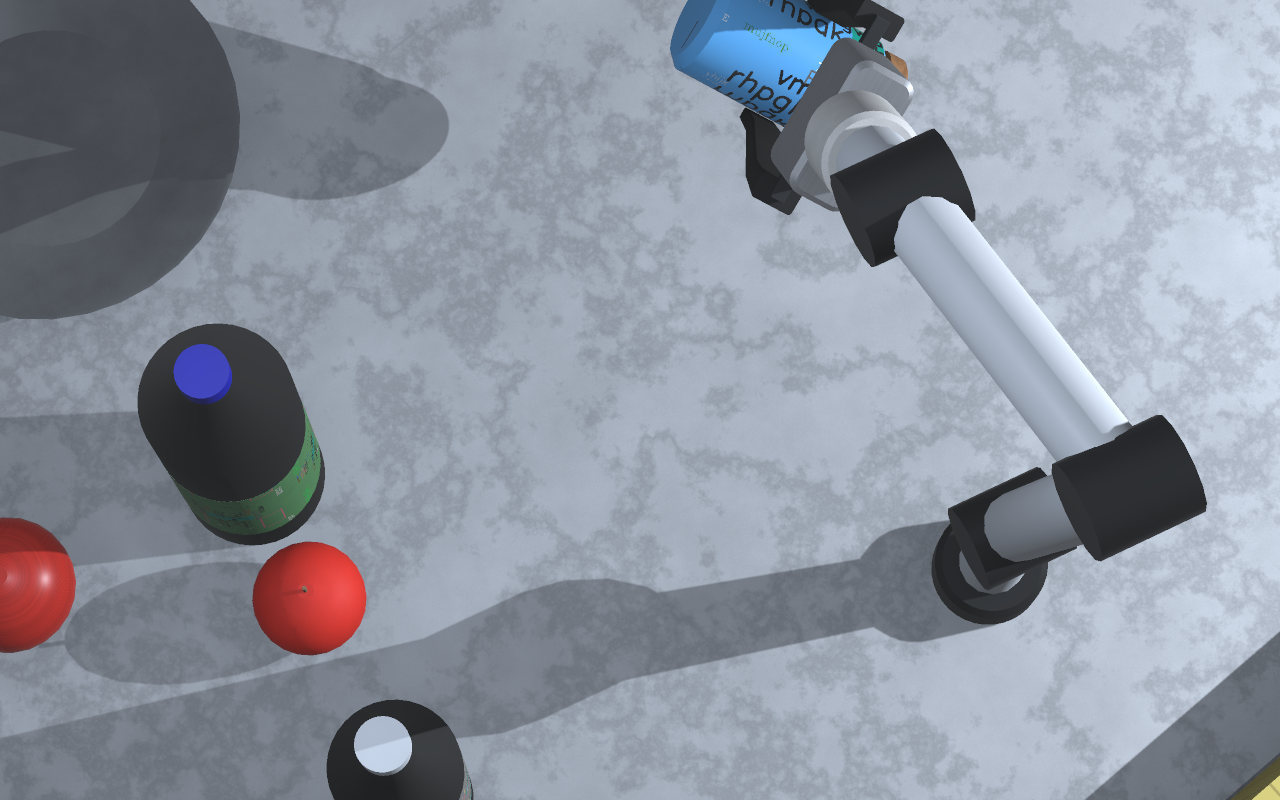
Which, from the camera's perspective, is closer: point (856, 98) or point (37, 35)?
point (856, 98)

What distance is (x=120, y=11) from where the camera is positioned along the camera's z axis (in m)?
2.420

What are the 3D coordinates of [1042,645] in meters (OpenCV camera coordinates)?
(0.247, 0.150, 2.356)

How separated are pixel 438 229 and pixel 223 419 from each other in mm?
343

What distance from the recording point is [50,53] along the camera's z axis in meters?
2.422

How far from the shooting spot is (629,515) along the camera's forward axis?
2370mm

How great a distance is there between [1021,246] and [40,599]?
0.644 metres

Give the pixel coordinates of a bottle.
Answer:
(396, 756)

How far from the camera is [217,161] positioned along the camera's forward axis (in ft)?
7.849

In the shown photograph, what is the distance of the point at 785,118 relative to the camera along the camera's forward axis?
2.226 metres

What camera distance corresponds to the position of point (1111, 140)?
95.29 inches

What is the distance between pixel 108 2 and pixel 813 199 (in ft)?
1.855

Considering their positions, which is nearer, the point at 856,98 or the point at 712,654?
the point at 856,98

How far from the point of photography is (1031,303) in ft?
6.239

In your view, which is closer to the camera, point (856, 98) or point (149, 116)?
point (856, 98)

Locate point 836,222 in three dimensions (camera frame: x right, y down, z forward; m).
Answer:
(0.123, -0.111, 2.408)

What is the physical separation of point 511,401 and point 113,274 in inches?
10.19

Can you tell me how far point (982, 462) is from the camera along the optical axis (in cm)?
237.9
